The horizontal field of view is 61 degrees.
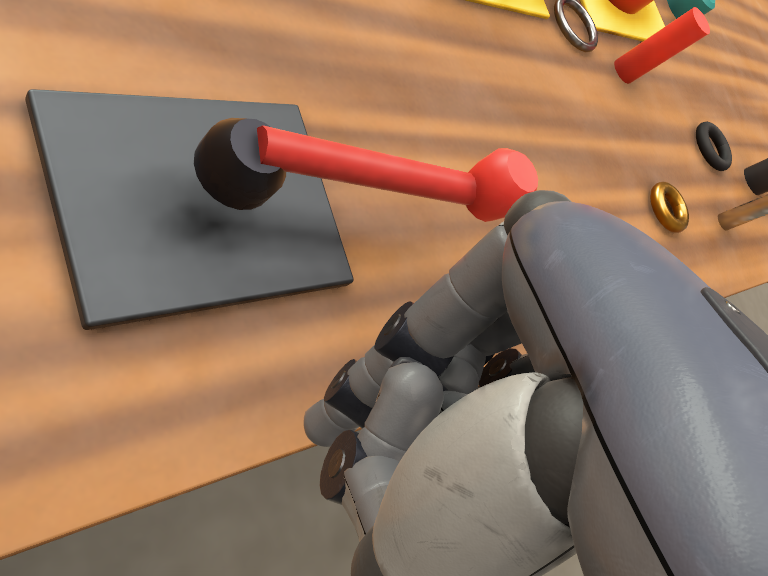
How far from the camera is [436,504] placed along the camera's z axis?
0.102 meters

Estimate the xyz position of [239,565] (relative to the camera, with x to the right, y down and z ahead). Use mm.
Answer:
(-243, 468, 1103)

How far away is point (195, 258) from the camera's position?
0.279m

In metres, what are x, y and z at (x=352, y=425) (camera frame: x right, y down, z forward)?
(-0.009, 0.038, 0.182)

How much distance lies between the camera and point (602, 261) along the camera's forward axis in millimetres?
110

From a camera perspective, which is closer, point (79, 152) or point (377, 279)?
point (79, 152)

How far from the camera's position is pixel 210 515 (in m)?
1.101

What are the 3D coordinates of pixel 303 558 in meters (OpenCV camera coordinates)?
(-0.144, 0.485, 1.175)

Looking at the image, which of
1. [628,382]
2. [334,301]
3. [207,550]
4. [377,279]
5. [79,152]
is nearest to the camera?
[628,382]

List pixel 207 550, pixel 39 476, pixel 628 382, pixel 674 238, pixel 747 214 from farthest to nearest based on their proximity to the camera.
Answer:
pixel 207 550 > pixel 747 214 > pixel 674 238 > pixel 39 476 > pixel 628 382

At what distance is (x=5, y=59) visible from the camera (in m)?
0.266

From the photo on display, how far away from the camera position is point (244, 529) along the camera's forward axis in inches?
44.40

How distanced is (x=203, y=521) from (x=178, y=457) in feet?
3.024

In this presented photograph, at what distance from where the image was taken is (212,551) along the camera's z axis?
108.4 cm

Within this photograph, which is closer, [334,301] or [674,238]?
[334,301]

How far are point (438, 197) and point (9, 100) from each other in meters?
0.186

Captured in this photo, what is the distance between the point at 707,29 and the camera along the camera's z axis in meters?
0.563

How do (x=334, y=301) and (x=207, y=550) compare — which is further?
(x=207, y=550)

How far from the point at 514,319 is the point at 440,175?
0.196 m

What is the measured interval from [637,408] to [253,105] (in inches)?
11.03

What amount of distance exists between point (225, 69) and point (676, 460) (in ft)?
1.012

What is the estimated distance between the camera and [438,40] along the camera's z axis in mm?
453

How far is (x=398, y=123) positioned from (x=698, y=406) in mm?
339
